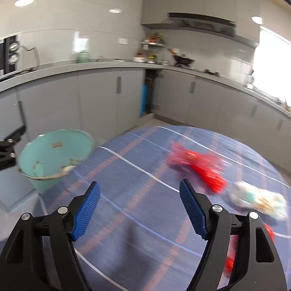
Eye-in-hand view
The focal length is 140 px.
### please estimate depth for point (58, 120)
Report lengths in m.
0.718 m

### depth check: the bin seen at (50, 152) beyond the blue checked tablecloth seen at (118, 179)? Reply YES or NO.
YES

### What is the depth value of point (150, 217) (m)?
0.187 m

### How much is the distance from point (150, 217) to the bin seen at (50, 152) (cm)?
38.9 cm

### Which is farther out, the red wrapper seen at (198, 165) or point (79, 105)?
Point (79, 105)

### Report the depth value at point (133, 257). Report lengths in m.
0.129 m

